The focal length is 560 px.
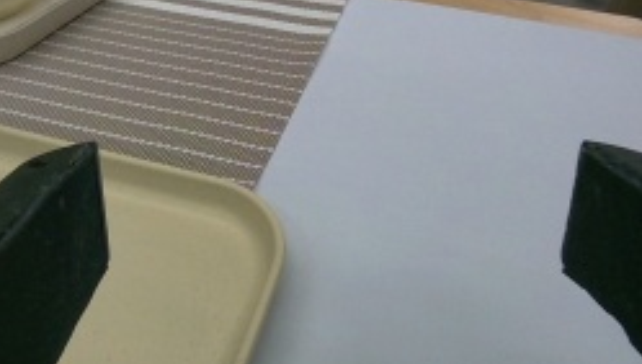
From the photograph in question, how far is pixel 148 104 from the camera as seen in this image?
0.256 metres

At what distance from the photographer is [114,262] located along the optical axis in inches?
7.18

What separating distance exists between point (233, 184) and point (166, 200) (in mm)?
27

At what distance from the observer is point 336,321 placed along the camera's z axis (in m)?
0.178

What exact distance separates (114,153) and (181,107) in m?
0.057

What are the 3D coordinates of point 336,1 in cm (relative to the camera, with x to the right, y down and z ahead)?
(1.0, -12.0, 36.5)

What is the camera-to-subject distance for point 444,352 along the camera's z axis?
0.568ft

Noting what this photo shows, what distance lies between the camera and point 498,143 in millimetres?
257

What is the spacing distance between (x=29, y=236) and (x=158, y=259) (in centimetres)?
11.6

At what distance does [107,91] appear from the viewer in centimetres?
26.2

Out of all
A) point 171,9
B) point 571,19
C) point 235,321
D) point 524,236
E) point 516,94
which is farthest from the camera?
point 571,19

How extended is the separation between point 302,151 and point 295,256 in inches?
2.35

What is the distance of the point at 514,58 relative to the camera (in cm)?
32.3

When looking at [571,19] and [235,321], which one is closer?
[235,321]

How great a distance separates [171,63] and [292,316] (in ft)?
0.544

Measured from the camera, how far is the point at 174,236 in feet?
0.633

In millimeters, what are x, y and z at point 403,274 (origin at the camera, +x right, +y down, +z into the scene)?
(27, 31, 194)

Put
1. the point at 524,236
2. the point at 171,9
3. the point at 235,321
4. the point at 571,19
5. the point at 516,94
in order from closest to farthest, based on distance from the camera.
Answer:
the point at 235,321
the point at 524,236
the point at 516,94
the point at 171,9
the point at 571,19

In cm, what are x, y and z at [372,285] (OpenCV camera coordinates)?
(1.7, 3.4, 18.9)

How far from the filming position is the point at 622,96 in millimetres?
300

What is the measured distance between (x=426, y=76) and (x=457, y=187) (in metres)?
0.089

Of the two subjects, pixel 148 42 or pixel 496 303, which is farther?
pixel 148 42

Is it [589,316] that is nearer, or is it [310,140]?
[589,316]
